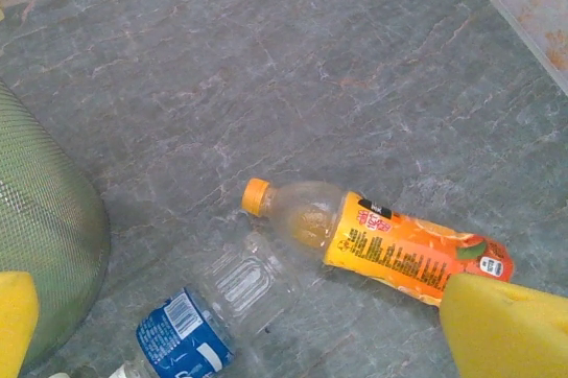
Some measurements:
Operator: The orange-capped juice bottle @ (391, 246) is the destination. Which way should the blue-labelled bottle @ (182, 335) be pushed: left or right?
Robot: Right
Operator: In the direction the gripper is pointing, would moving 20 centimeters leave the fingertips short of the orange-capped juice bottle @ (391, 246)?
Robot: No
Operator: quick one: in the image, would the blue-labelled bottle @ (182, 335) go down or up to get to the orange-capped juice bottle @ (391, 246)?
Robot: Up
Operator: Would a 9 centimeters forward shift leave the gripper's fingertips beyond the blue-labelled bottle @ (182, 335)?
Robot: No
